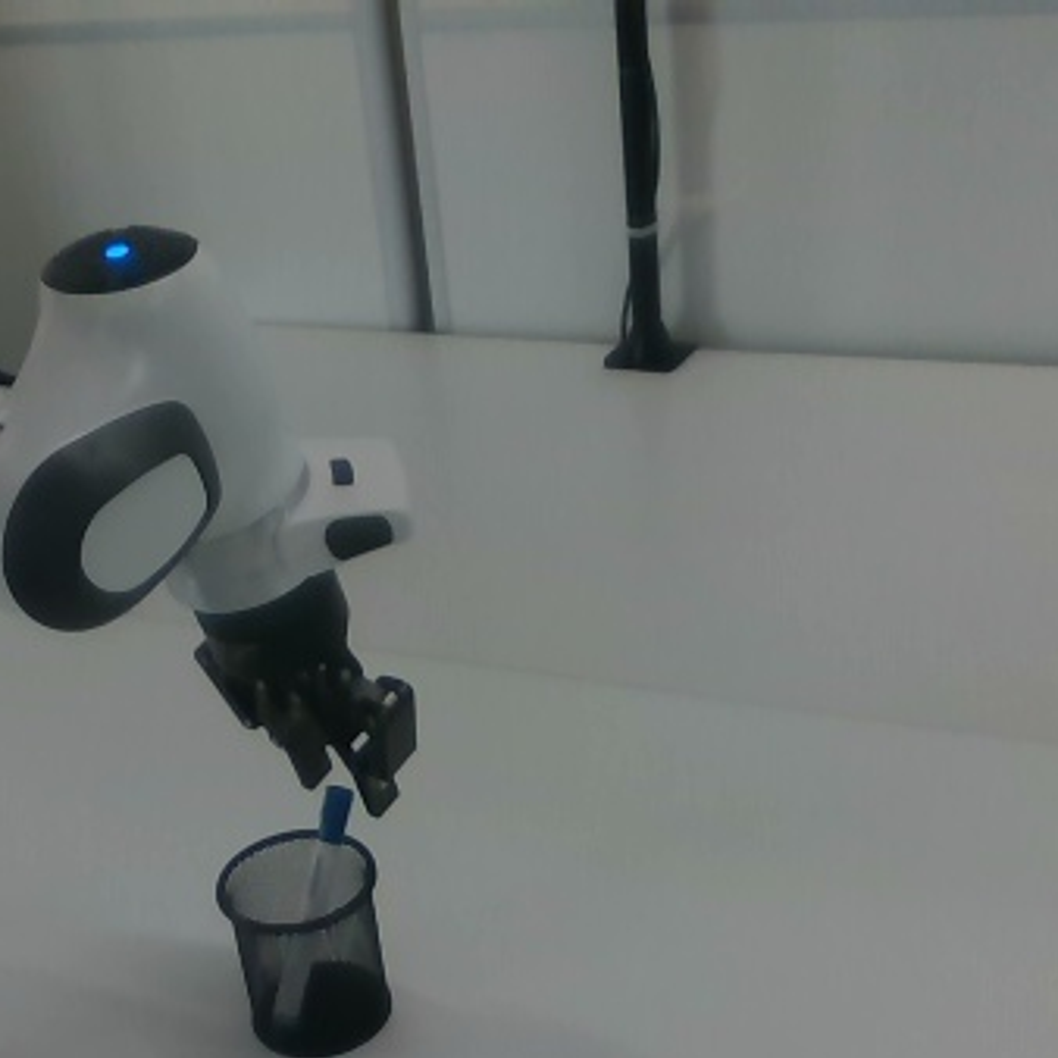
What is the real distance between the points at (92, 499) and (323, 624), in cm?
18.8
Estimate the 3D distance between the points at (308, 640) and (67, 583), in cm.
17.3
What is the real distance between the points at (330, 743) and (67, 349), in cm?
28.1
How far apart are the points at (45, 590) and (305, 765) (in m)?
0.294
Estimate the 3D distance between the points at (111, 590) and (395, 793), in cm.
27.6
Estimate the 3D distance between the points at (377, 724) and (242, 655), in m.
0.077
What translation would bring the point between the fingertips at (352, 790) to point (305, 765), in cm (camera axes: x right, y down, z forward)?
-2.6, -1.4, -0.2
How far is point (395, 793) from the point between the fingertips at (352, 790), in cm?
3.6
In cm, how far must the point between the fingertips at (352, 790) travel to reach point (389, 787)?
4.0
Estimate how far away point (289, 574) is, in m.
0.911
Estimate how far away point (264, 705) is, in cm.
101.9
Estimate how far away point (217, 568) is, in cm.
89.7
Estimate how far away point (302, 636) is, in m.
0.944
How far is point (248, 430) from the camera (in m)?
0.859
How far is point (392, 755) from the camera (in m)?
1.004
